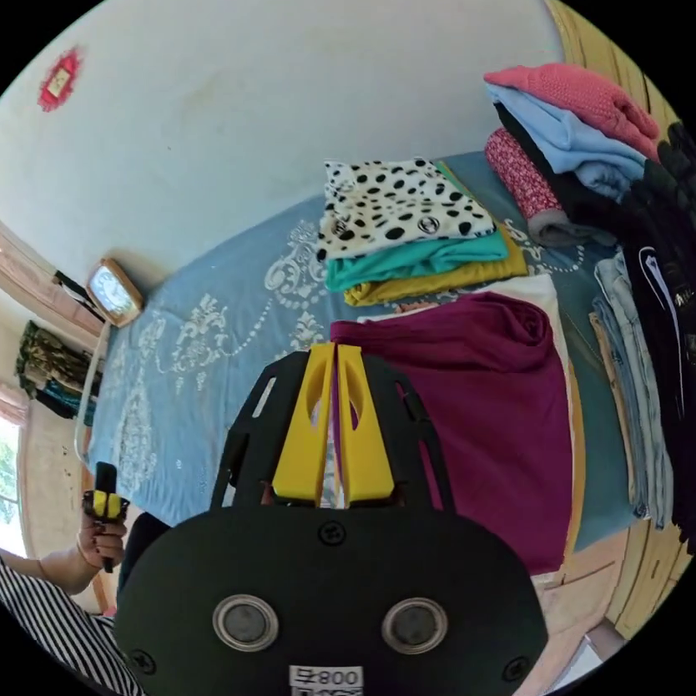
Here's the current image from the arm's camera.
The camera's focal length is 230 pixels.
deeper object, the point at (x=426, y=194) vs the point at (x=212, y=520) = point at (x=426, y=194)
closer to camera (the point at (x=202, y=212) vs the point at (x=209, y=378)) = point at (x=209, y=378)
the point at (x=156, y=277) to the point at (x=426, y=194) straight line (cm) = 124
